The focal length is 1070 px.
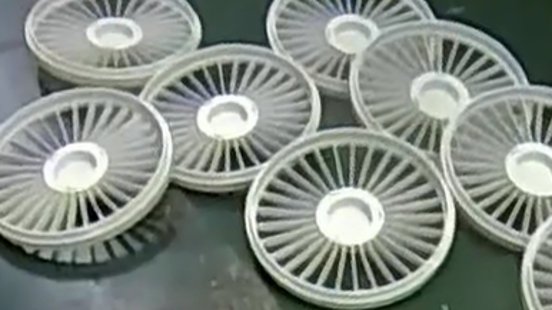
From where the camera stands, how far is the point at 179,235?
18.47 inches

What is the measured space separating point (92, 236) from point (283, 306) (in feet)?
0.285

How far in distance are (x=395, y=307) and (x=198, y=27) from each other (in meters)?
0.194

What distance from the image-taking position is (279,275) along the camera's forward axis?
44.1cm

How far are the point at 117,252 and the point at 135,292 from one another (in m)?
0.025

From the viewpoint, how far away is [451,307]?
430 millimetres

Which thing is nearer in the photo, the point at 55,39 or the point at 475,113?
the point at 475,113

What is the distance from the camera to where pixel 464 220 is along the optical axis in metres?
0.456

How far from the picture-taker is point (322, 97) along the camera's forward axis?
51.7 cm

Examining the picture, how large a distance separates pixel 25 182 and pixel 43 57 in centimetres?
8.5

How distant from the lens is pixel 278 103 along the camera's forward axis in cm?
51.1

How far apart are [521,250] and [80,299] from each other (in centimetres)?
18.1

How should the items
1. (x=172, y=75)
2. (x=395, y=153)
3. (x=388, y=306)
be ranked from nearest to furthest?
(x=388, y=306) < (x=395, y=153) < (x=172, y=75)

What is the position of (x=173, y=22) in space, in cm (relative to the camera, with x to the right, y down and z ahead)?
(-5.4, -7.0, 56.3)

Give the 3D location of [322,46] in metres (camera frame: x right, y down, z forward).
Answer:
(0.024, -0.055, 0.541)

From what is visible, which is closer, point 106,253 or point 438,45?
point 106,253

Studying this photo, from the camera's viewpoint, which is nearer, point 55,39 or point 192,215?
point 192,215

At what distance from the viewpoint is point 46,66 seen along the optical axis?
531 mm

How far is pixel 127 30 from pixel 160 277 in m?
0.154

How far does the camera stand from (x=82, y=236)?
0.454m

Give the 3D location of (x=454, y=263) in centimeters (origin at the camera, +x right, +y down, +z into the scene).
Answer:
(7.4, 4.5, 44.4)

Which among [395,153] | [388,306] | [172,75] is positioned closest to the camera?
[388,306]

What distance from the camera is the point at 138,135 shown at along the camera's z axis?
482 mm
